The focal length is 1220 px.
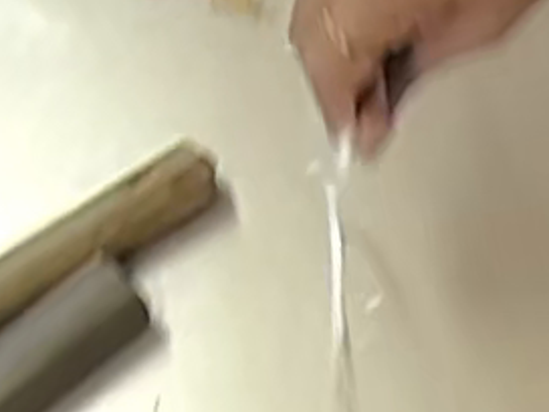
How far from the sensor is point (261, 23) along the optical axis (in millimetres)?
500

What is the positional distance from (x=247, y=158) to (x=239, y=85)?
0.123ft

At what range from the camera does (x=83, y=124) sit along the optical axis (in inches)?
18.84

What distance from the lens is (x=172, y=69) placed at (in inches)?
19.49

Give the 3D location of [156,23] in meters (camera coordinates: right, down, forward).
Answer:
(-0.049, -0.076, 0.511)

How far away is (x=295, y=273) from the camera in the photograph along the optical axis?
1.411 ft

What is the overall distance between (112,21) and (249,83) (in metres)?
0.071

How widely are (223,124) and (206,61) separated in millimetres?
35

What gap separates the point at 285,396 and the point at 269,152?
10.2cm

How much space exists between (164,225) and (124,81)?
83 mm

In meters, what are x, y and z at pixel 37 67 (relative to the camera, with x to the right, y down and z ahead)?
(-0.095, -0.056, 0.499)

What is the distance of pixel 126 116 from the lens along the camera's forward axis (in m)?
0.479

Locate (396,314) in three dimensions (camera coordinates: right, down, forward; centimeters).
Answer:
(4.2, 3.7, 41.5)

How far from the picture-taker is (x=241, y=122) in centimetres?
47.1

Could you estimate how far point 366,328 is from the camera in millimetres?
413

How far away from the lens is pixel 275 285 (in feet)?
1.409

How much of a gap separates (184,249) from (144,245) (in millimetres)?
16

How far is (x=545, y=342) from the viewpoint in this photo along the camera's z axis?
408mm
